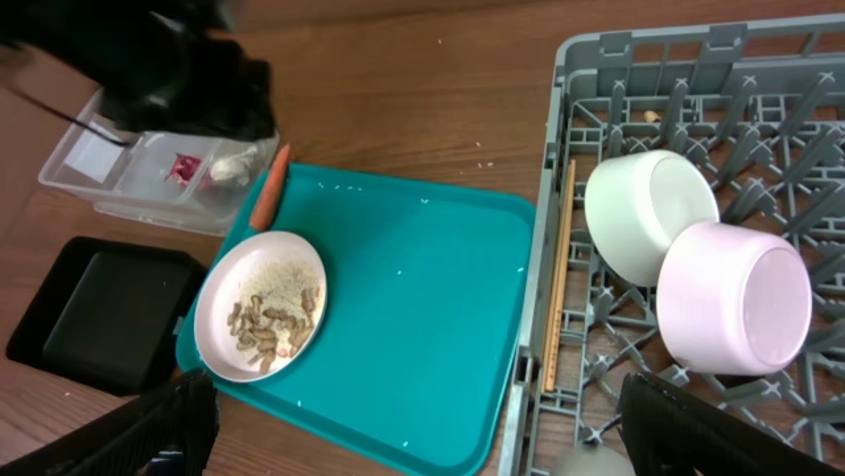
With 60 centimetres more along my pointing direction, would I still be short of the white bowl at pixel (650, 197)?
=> no
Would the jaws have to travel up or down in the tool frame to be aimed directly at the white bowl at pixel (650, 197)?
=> It's down in the gripper's frame.
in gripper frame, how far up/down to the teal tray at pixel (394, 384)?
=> Move 25 centimetres down.
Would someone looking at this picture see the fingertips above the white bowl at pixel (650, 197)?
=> No.
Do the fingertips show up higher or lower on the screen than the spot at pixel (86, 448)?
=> The fingertips are higher in the photo.
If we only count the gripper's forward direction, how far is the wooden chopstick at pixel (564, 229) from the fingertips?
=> 33 centimetres along the approach axis.
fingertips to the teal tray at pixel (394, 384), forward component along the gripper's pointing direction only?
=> Estimated 27 centimetres.
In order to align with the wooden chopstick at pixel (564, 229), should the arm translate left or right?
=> My answer: right.
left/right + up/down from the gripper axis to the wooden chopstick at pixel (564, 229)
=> Move 15 centimetres right and 11 centimetres down.
